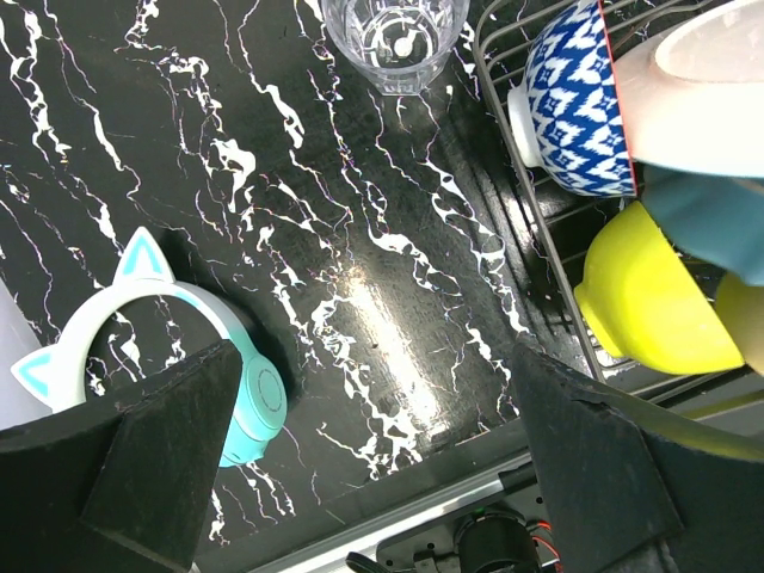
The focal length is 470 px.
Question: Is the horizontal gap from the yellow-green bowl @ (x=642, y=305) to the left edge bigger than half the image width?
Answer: yes

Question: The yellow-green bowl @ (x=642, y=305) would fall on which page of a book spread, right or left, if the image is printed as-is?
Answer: right

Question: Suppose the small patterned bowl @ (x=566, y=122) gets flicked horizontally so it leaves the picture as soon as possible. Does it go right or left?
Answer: right

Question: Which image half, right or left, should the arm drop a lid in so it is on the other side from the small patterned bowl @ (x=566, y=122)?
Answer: left

